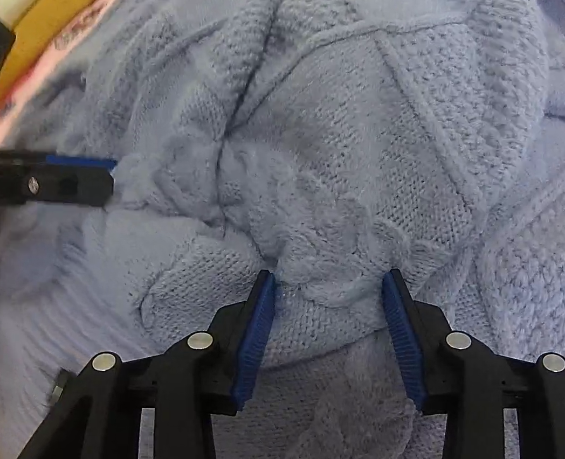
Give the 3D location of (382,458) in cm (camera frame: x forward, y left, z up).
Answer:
(8.9, -3.0, -8.0)

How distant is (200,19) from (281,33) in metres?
0.056

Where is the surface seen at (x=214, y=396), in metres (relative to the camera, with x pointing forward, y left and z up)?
(0.069, 0.017, -0.039)

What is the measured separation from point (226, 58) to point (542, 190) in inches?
5.99

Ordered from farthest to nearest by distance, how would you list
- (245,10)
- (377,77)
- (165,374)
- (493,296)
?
1. (245,10)
2. (377,77)
3. (493,296)
4. (165,374)

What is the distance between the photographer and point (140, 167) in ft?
0.496

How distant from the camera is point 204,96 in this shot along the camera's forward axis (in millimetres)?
138

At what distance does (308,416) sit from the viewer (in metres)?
0.107

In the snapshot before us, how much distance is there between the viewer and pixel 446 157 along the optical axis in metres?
0.108

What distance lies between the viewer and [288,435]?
10.6 cm

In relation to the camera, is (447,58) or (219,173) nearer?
(447,58)

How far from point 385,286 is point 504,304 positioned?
44mm

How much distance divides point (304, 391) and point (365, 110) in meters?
0.109

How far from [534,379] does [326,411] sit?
7.1 cm

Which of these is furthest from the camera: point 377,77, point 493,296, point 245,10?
point 245,10

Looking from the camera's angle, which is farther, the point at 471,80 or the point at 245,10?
the point at 245,10

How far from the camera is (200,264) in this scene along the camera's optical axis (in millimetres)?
127

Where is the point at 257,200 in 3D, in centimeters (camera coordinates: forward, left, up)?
(13.2, 1.0, 1.2)

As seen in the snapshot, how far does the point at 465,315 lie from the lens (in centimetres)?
9.8

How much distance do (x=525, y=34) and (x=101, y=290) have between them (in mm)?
238

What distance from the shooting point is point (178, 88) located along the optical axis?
0.150 m

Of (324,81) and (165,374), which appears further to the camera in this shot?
(324,81)

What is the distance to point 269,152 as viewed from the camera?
0.448ft
